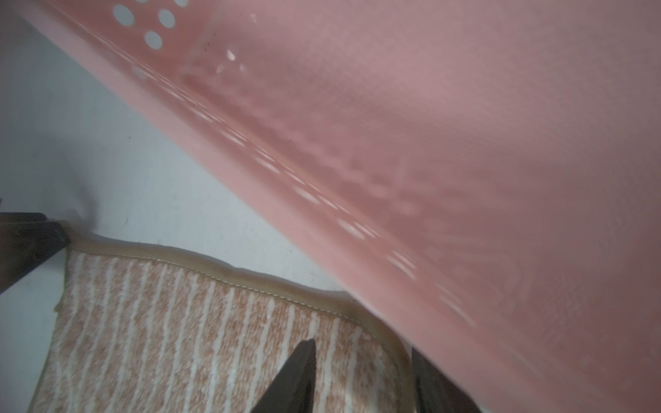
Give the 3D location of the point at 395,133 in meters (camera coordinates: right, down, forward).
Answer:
(0.033, -0.040, 0.128)

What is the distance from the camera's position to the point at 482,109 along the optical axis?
120mm

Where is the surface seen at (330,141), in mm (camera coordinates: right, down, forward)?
(-3, -38, 136)

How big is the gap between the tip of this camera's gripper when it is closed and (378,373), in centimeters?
3.6

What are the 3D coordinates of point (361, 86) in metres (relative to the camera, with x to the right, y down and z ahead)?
(0.015, -0.068, 0.135)

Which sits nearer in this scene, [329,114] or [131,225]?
[329,114]

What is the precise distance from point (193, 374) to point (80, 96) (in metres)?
0.221

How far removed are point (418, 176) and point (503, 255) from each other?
0.054 metres

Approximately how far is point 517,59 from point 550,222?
0.079 m

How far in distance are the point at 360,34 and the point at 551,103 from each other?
0.107 metres

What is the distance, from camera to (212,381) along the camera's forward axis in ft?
0.435

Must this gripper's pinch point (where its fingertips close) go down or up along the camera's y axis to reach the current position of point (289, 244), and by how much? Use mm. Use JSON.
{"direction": "up", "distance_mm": 32}

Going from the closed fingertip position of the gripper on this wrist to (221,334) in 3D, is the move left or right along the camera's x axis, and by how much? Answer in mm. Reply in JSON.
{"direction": "left", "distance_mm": 72}

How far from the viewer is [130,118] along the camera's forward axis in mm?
172

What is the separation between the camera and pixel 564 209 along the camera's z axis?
0.108 m

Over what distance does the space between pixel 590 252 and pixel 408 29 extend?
0.139 m

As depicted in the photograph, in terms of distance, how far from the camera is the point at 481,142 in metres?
0.119

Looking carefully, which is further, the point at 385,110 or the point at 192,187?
the point at 192,187

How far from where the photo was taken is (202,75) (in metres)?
0.160

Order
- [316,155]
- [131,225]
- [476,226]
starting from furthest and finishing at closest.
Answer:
[131,225] → [316,155] → [476,226]

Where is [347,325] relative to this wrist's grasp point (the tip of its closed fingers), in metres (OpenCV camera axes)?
(0.001, 0.005, 0.026)

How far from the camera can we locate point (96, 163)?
0.174 m

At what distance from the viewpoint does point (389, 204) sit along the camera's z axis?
0.411 ft

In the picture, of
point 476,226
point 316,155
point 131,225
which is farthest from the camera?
point 131,225

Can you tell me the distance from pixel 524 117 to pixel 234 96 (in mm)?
168

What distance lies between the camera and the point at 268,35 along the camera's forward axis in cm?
15.2

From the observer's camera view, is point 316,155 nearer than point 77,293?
Yes
